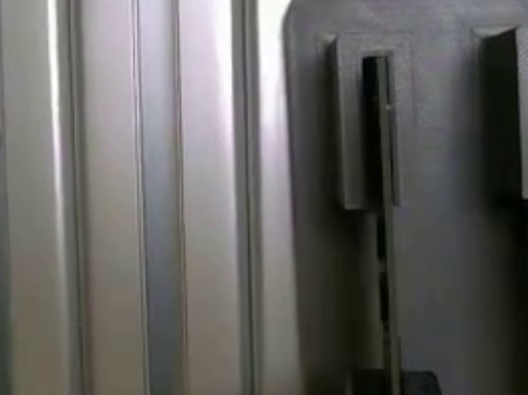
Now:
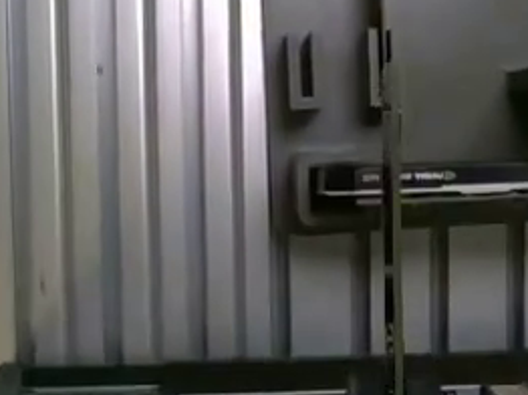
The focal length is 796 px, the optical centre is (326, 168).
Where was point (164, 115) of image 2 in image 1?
out of view
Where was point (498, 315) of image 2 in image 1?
out of view
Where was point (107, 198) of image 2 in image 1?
out of view
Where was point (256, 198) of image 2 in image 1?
out of view
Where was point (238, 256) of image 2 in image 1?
out of view
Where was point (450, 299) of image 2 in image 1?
out of view
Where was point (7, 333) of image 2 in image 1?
out of view
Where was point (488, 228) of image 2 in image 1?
out of view
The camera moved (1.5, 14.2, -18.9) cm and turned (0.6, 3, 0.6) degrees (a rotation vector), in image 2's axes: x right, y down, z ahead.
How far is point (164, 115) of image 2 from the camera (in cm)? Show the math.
In image 1: out of view, so can't triangulate
Depth ≈ 37.1 cm
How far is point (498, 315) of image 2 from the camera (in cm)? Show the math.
In image 1: out of view, so can't triangulate
Depth ≈ 39.6 cm
